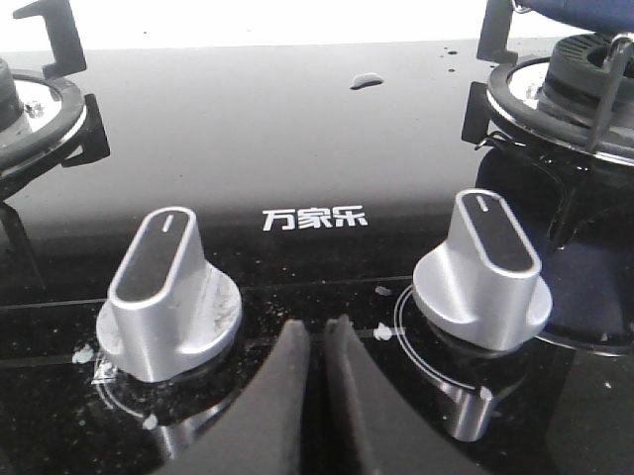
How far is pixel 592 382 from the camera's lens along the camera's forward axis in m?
0.150

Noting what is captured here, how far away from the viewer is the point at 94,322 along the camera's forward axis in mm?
171

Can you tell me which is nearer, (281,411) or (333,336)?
(281,411)

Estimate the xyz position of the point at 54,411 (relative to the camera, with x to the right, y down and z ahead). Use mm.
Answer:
(-76, 56, 143)

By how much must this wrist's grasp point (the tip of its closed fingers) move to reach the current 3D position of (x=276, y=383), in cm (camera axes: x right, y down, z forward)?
(-0.7, -0.5, -3.3)

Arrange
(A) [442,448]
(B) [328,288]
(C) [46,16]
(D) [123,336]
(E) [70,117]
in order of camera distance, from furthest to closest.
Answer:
(C) [46,16]
(E) [70,117]
(B) [328,288]
(D) [123,336]
(A) [442,448]

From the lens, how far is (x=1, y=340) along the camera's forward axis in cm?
16.6

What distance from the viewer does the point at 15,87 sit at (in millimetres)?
295

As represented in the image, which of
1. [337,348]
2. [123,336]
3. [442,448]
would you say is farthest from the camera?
[123,336]

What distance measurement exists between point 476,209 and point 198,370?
0.328ft

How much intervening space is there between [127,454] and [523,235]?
12.5 centimetres

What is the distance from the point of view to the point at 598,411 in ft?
0.465

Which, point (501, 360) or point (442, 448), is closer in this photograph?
point (442, 448)

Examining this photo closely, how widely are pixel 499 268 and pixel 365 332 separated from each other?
0.054 meters

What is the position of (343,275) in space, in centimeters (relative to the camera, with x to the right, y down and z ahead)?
(1.0, 2.2, 18.9)

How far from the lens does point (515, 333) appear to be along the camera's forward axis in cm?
13.9

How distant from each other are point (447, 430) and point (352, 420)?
7.6 centimetres

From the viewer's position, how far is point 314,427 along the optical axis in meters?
0.095

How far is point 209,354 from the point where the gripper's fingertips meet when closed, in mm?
36

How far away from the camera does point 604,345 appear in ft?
0.528

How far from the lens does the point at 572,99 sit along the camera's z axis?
291 mm

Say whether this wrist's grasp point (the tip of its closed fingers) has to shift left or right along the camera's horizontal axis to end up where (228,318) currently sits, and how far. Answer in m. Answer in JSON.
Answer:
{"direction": "left", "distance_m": 0.026}

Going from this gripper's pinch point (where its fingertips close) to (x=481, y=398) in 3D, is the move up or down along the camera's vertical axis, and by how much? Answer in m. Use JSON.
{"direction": "down", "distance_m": 0.020}

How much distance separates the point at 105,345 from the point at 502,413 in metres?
0.114

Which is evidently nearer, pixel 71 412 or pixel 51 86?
pixel 71 412

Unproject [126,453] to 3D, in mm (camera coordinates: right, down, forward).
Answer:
(-51, 63, 132)
